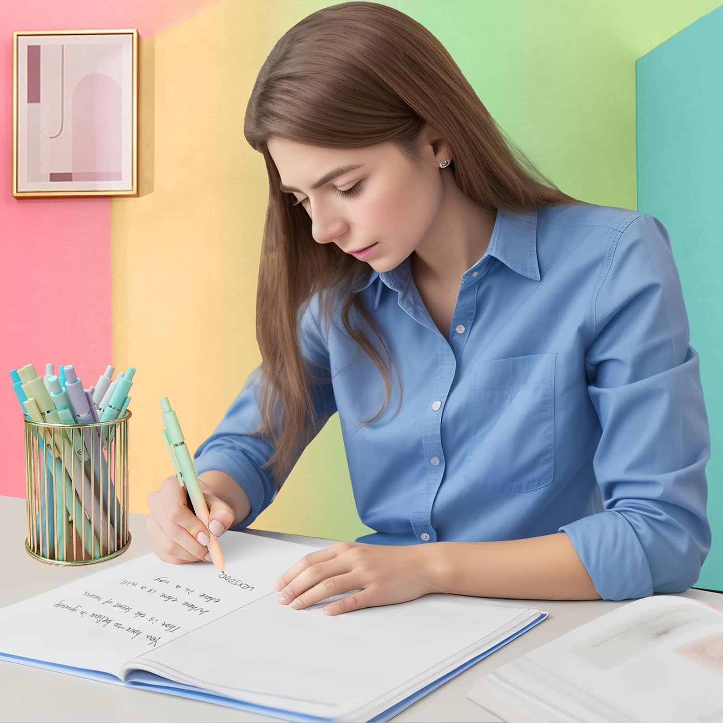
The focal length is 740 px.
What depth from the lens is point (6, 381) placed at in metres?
2.35

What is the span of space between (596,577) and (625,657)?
0.17 metres

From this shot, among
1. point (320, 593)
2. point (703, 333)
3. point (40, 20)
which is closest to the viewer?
point (320, 593)

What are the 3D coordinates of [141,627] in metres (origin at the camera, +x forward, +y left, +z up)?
(0.66, 0.20, -0.24)

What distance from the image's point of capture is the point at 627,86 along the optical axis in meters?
2.07

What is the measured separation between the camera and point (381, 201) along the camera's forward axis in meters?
0.93

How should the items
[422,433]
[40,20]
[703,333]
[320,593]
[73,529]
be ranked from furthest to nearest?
[40,20]
[703,333]
[422,433]
[73,529]
[320,593]

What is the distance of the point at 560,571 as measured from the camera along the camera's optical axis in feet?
2.44

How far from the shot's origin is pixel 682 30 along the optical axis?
185 cm

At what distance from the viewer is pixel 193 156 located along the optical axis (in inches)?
88.5

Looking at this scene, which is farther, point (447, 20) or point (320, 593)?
point (447, 20)

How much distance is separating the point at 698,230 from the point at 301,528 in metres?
1.40

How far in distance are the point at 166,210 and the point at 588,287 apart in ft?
5.34

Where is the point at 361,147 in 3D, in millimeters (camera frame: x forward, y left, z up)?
(910, 0, 262)

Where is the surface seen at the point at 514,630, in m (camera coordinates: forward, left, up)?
(0.66, -0.13, -0.24)

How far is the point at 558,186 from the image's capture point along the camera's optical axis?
6.97ft

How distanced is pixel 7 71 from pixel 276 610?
2.15 m

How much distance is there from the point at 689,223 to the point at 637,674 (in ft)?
4.94

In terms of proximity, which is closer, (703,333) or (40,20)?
(703,333)

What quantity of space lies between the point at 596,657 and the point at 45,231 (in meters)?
2.15

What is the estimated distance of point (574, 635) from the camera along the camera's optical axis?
0.62 metres

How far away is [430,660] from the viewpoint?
1.93 ft

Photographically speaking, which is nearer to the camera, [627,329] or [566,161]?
[627,329]
